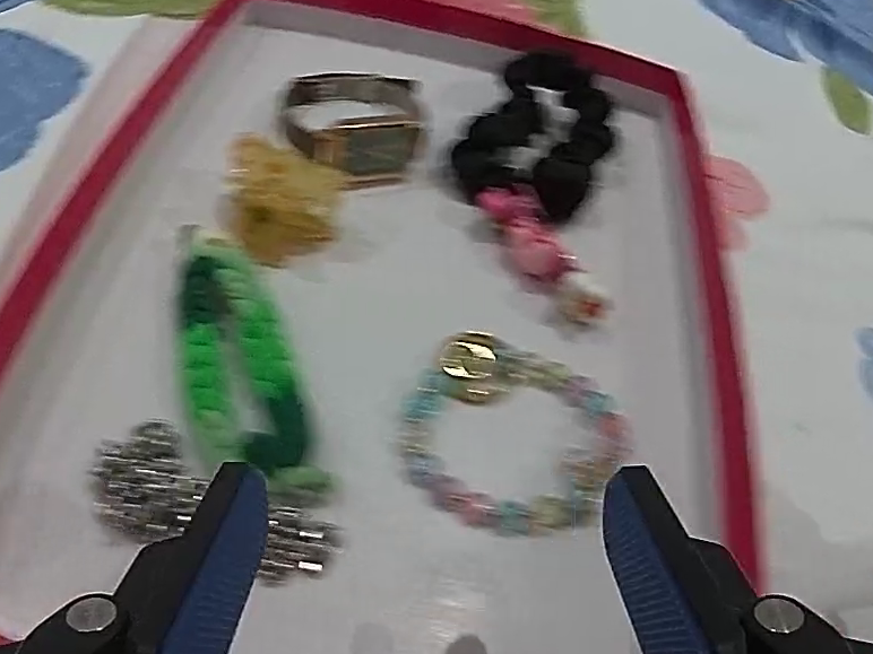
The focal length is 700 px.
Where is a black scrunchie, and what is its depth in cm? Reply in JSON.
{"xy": [558, 177], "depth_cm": 25.3}
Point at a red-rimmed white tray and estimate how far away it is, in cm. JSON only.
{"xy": [451, 646], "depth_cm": 16.3}
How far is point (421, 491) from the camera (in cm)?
18.8
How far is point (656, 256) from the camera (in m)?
0.264
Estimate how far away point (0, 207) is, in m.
0.206
